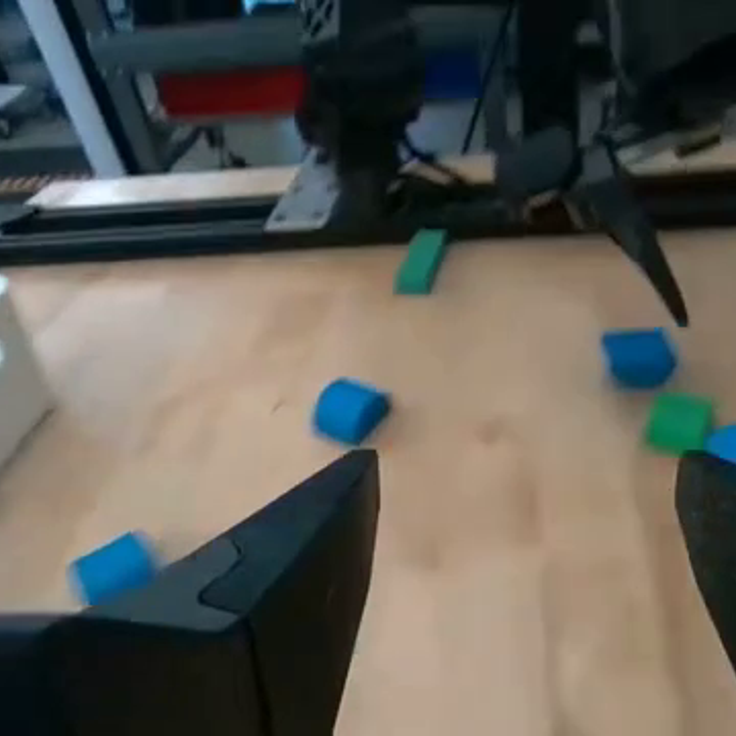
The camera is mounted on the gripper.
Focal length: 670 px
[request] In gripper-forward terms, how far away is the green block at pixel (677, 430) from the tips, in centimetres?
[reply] The green block at pixel (677, 430) is 21.0 cm ahead.
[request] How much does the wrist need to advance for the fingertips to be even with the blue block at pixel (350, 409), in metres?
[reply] Roughly 0.237 m.
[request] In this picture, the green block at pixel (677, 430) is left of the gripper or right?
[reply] right
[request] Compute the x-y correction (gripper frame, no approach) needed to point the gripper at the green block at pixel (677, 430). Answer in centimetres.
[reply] To center the green block at pixel (677, 430) on the tool axis, the gripper moves 9.8 cm to the right and 8.6 cm down.
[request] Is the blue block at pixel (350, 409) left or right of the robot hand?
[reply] Left, judging by the image.
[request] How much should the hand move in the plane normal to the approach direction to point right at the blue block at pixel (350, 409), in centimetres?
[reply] The sideways and vertical offset from the gripper's axis to the blue block at pixel (350, 409) is 7.2 cm to the left and 8.6 cm down.
